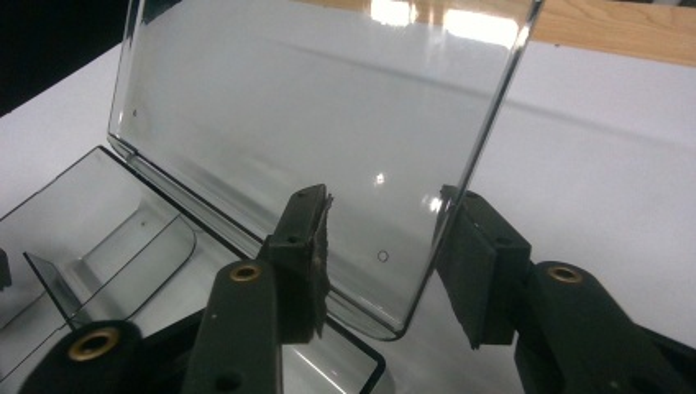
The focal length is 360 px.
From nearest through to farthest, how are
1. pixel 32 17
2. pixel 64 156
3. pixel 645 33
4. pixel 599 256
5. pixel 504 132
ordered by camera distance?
pixel 599 256
pixel 504 132
pixel 645 33
pixel 64 156
pixel 32 17

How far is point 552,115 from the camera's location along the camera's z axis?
7.32 inches

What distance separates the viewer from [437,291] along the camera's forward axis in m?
0.135

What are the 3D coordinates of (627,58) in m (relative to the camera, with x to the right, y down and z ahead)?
(0.157, -0.078, 0.199)

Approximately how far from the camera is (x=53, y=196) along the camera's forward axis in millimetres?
173

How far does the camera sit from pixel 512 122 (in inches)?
7.44

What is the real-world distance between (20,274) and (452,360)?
0.208 meters

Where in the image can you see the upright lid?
[329, 123]

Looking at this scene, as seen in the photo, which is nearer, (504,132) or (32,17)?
(504,132)

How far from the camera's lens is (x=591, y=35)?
0.804ft

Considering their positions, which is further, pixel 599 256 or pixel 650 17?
pixel 650 17

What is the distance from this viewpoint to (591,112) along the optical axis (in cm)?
18.2

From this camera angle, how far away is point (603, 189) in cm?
15.4

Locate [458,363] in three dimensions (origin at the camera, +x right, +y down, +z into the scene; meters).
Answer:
(0.040, 0.060, 0.127)

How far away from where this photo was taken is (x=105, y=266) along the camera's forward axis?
190 mm

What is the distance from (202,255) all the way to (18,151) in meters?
0.233

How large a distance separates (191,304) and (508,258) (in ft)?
0.479

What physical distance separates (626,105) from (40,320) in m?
0.315
